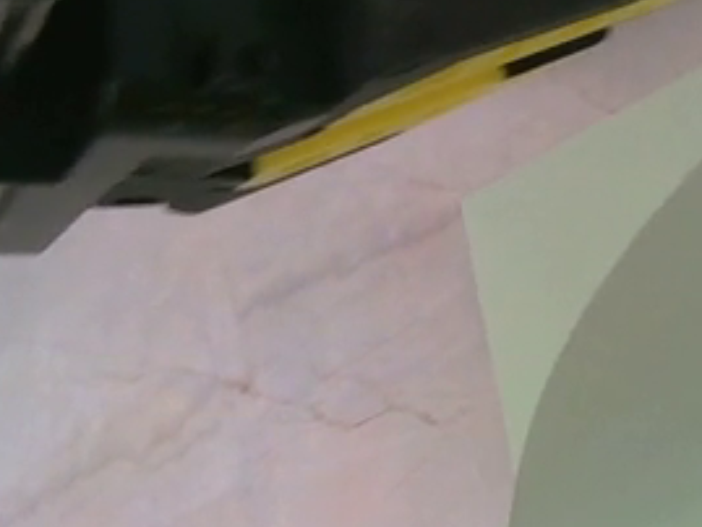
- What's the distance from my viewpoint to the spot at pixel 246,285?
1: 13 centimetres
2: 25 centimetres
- 2: 25 centimetres
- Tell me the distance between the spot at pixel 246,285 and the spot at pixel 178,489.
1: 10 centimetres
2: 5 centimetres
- 2: 5 centimetres
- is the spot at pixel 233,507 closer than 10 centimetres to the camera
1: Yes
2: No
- 2: No
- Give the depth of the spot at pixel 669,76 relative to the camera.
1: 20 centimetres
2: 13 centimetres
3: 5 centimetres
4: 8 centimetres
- 1: 20 centimetres
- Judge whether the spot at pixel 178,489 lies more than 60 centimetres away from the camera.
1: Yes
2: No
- 2: No
